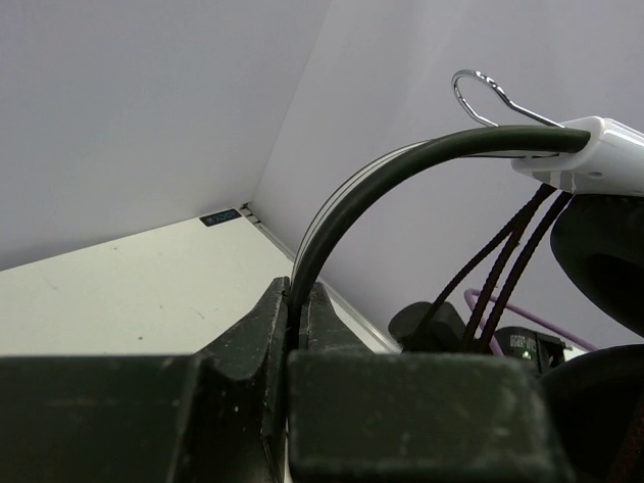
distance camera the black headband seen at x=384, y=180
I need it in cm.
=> Approximately 11.7 cm.
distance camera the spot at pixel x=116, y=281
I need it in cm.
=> Approximately 69.3 cm.
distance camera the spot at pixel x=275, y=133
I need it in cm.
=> Approximately 93.2 cm.
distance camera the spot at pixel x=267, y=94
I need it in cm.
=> Approximately 82.7 cm.
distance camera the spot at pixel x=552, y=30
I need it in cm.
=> Approximately 60.3 cm.
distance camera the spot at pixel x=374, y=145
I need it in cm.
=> Approximately 81.5 cm.
